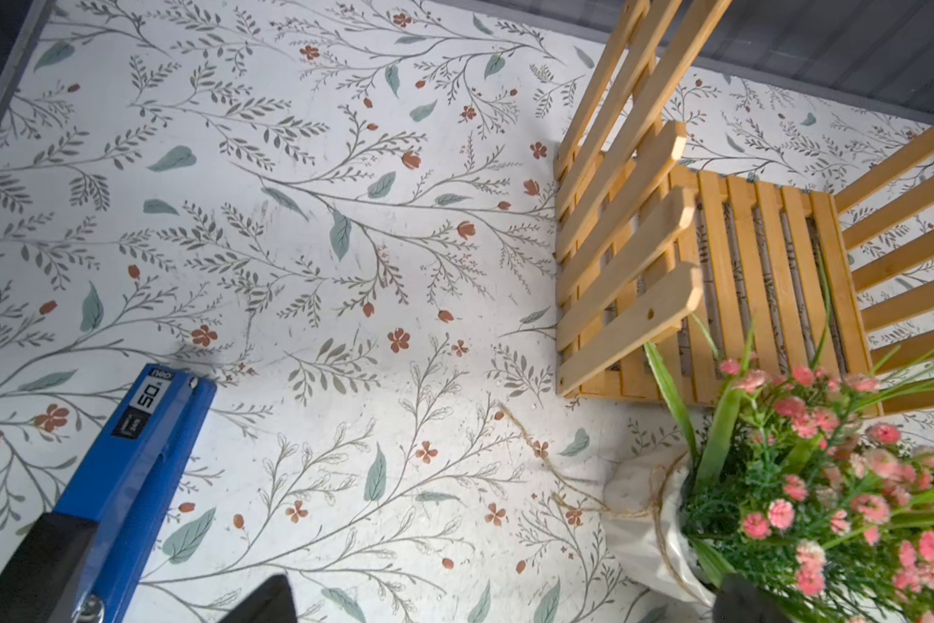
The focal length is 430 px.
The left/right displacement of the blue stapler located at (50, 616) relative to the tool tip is 203 millimeters left.
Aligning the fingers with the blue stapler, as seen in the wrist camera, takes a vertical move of 98 millimeters down.
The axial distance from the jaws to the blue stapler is 59 millimeters.
